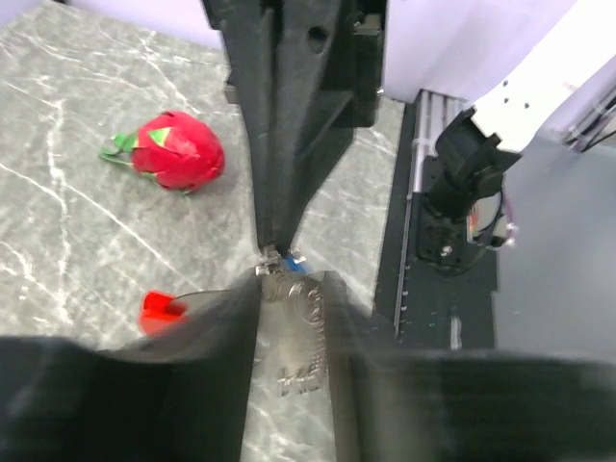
How far does the camera sit from the spot at (292, 260)? Roughly is fine. Use a full sentence.

The range from the camera to the spot at (292, 260) is 15 cm.

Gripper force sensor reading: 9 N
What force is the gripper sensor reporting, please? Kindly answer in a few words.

9 N

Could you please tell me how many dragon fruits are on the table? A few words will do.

One dragon fruit

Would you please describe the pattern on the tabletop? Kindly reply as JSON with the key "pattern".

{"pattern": "marble-like veins"}

Let me check the distance from the red toy fruit at (178, 149) to the spot at pixel (549, 49). Roughly is fine. Use a full sentence.

The vector from the red toy fruit at (178, 149) to the spot at pixel (549, 49) has a length of 40 cm.

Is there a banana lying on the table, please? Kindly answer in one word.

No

